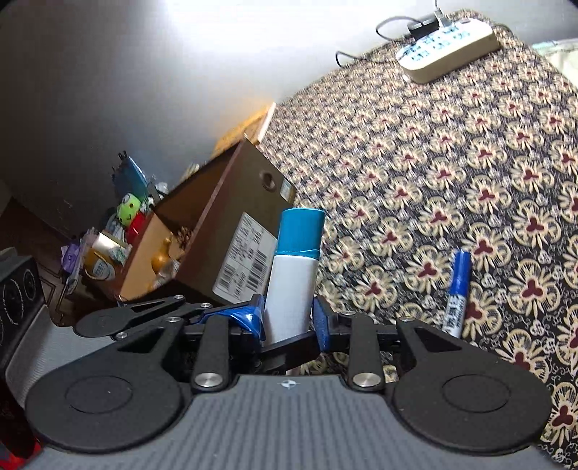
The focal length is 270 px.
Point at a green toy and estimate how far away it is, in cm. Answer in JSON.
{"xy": [127, 209], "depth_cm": 92.2}
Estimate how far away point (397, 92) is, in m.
0.342
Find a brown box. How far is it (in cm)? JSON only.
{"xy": [239, 183], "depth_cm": 29.1}
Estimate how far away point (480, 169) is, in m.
0.196
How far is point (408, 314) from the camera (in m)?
0.185
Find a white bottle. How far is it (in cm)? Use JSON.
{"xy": [296, 261], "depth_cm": 13.6}
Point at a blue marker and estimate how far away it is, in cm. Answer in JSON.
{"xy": [462, 265], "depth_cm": 15.7}
